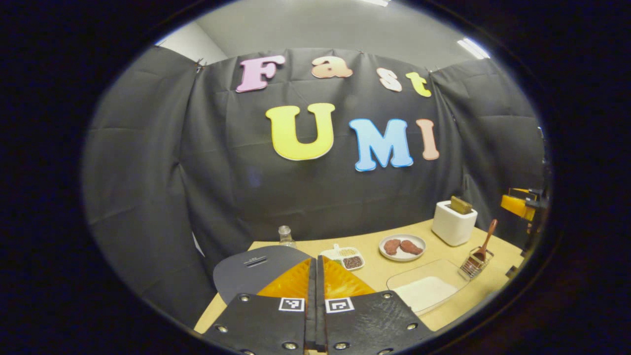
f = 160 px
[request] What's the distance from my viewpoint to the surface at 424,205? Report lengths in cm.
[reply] 87.2 cm
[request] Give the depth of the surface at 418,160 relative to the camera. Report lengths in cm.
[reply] 82.0 cm
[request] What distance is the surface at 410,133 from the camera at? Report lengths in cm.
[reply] 79.3 cm
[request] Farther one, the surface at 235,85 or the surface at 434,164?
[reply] The surface at 434,164
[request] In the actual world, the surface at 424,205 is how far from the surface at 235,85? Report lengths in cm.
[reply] 150.4 cm
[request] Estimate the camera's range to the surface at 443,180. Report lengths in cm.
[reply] 86.5 cm
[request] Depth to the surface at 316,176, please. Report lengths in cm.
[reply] 78.5 cm
